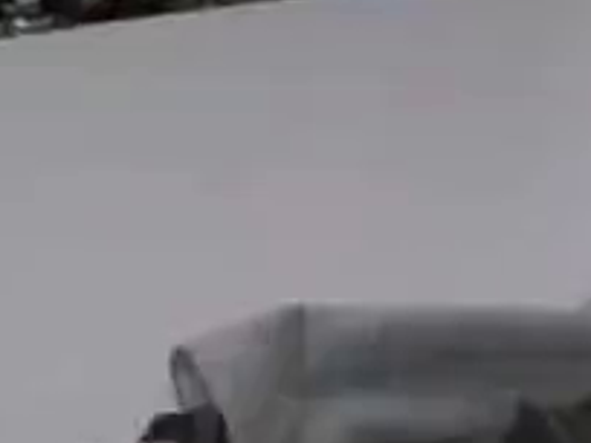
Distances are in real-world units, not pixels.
| point 450,13 / point 395,160 distance | 21 cm |
| closest between point 586,180 and point 404,427 | Point 404,427 |
| range point 586,180 to point 404,427 | 20 cm |
| range to point 395,160 | 44 cm |
| nearest pick (point 450,13, point 389,360) | Point 389,360 |
| distance from camera to point 36,198 | 41 cm |
| camera depth of point 528,325 | 29 cm |
| point 389,360 to point 36,198 straight line | 19 cm |
